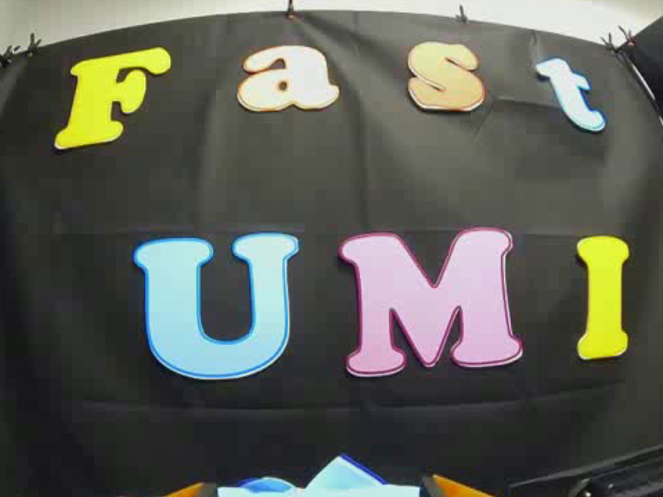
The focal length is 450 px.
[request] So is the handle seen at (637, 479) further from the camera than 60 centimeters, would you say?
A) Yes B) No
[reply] B
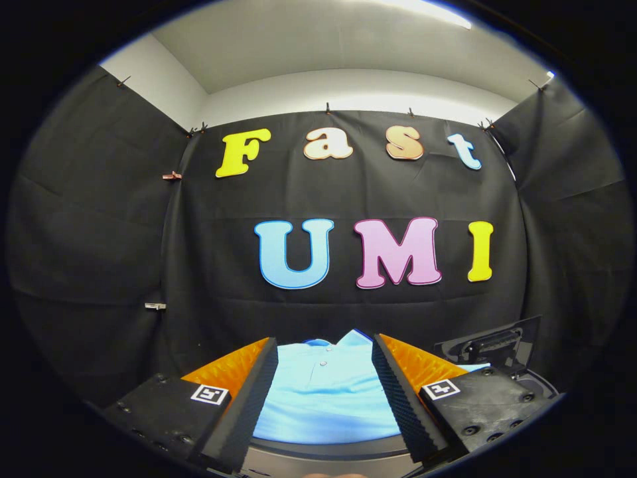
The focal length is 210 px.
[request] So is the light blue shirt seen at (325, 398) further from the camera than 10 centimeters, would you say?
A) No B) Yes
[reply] B
